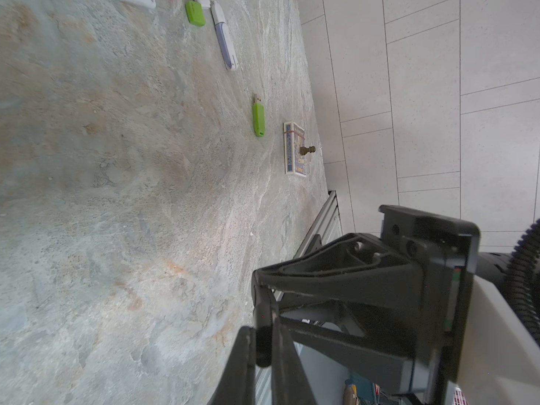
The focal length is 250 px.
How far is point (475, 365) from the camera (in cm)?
10.7
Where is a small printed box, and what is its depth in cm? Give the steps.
Pixel: (294, 136)
Edge pixels: (294, 122), (296, 174)
Size in pixels = √((296 - 294)² + (174 - 122)²) = 52 px
Real size ≈ 8.8 cm
Depth = focal length × real size / size in pixels = 250 × 8.8 / 52 = 42.3 cm
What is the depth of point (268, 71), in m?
0.398
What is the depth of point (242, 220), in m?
0.313
